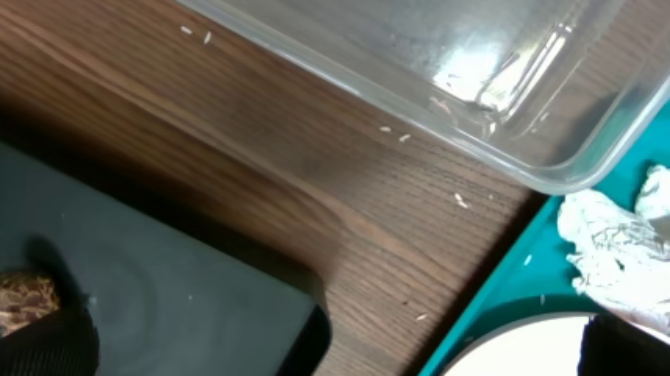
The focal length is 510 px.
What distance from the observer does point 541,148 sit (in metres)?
0.274

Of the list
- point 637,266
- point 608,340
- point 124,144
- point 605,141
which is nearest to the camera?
point 608,340

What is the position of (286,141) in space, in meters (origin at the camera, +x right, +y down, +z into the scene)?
(-0.027, -0.026, 0.284)

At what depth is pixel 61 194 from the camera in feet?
0.978

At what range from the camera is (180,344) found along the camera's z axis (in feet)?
1.058

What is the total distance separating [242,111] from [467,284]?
0.164 meters

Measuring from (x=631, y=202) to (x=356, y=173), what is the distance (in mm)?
150

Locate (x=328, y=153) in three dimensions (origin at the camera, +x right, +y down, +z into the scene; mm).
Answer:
(-3, -19, 284)

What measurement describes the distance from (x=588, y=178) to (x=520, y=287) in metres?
0.136

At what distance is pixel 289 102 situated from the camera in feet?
0.909

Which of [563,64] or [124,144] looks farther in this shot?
[124,144]

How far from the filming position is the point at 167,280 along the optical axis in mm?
310

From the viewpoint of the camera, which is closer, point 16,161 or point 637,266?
point 637,266

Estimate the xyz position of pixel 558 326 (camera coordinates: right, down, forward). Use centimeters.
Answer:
(12.9, 8.0, 29.6)

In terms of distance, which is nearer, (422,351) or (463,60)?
(463,60)

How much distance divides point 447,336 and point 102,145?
22.9 centimetres

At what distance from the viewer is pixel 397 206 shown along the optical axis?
291 millimetres

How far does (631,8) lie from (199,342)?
308 mm

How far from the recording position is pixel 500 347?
0.995 ft

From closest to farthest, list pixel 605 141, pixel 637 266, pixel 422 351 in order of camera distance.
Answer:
pixel 605 141
pixel 637 266
pixel 422 351

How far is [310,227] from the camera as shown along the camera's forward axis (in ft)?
0.978

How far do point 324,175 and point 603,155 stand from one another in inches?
5.97

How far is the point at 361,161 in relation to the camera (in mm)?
284
